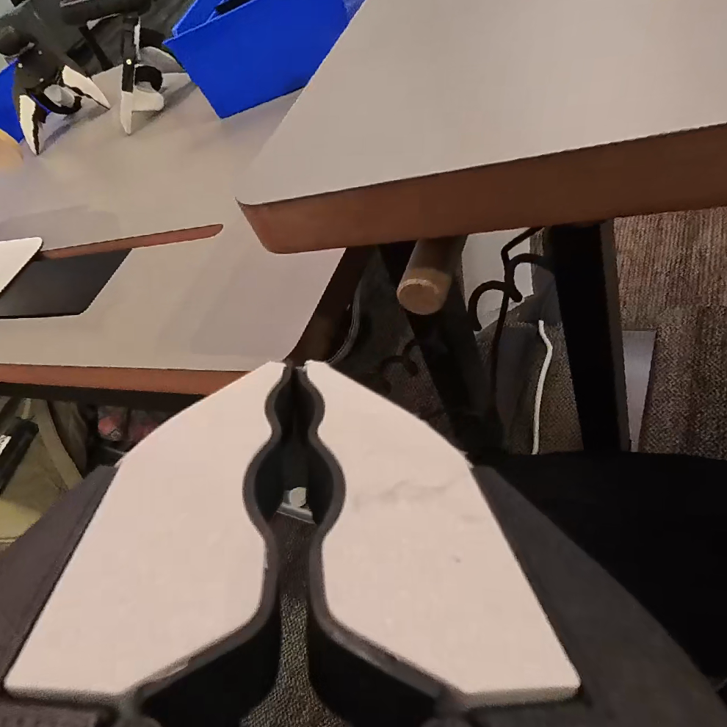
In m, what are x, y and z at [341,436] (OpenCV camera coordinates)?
(-0.005, 0.013, 0.101)

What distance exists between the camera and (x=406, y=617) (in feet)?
0.226

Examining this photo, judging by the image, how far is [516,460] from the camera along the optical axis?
32.77 inches

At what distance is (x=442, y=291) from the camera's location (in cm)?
31.5

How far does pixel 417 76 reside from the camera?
0.323 metres

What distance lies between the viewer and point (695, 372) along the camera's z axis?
107.1 centimetres

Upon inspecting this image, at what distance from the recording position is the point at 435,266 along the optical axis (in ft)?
1.051

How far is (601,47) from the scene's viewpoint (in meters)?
0.272

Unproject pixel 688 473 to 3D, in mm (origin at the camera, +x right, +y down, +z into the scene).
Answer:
(375, 138, 737)

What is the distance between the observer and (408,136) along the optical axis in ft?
0.932

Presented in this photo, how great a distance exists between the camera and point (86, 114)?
1.028m

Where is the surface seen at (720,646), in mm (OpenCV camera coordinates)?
(367, 302, 639)
